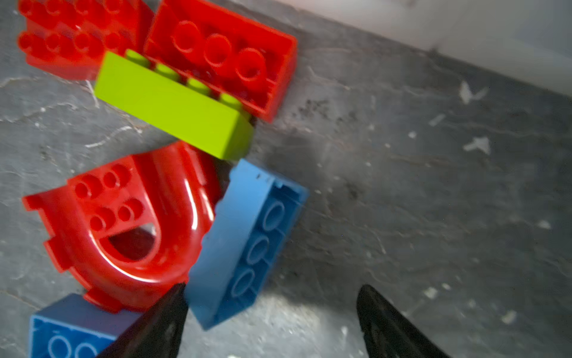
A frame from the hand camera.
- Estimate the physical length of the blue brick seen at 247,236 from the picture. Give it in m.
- 0.063 metres.
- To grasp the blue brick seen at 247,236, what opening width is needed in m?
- 0.033 metres.
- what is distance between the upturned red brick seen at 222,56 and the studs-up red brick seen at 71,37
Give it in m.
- 0.082 metres.
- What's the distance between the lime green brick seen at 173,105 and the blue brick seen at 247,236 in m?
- 0.059 metres.
